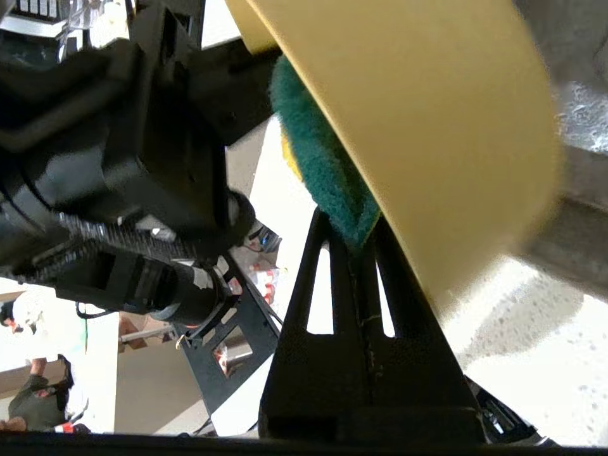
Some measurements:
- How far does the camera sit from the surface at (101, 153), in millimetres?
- 150mm
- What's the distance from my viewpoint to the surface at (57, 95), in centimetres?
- 15.1cm
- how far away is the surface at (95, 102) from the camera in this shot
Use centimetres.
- 14.8cm
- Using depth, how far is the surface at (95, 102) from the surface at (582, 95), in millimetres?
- 441mm
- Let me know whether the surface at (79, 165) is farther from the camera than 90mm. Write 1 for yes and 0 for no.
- 1
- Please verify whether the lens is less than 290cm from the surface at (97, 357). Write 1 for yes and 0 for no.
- 1
